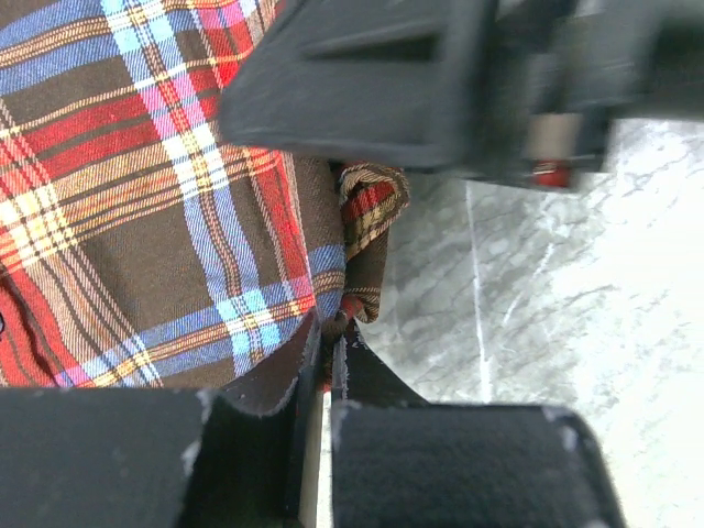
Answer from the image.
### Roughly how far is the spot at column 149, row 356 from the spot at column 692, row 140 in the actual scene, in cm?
28 centimetres or so.

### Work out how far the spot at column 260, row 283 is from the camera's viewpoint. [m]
Looks like 0.19 metres.

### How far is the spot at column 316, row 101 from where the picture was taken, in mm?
Roughly 100 millimetres from the viewpoint.

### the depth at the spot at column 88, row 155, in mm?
The spot at column 88, row 155 sits about 183 millimetres away.

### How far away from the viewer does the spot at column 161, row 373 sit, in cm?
Estimated at 19 centimetres.

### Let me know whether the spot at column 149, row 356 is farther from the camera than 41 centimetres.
No

